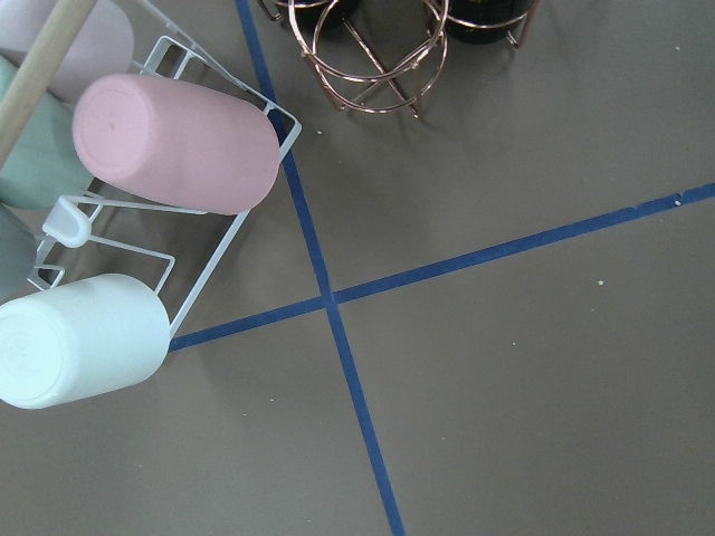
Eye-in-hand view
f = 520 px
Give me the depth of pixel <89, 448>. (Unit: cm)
Estimated at 44.3 cm.

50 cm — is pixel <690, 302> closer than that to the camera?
Yep

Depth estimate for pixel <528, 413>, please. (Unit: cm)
It's 39.2 cm away.

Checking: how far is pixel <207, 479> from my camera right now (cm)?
42.9 cm.

